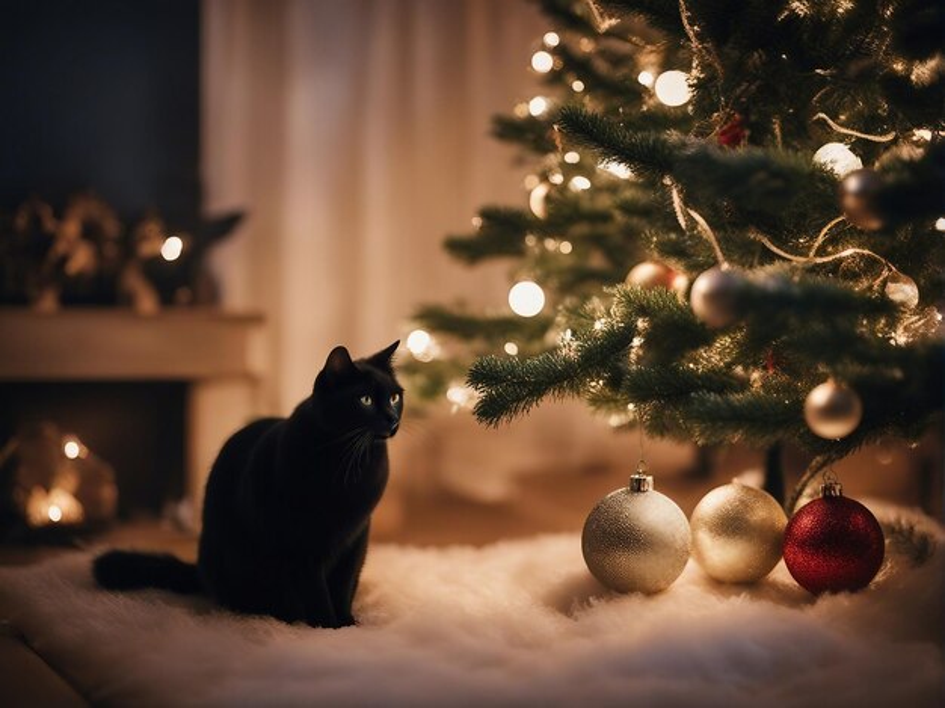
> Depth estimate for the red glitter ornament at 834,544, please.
1.62 m
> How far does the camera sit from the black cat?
1.63 m
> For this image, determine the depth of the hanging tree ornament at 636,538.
1.66 m
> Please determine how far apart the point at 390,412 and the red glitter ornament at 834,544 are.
0.53 m
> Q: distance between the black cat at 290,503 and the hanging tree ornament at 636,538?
0.40 m
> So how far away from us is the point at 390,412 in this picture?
1.66 m
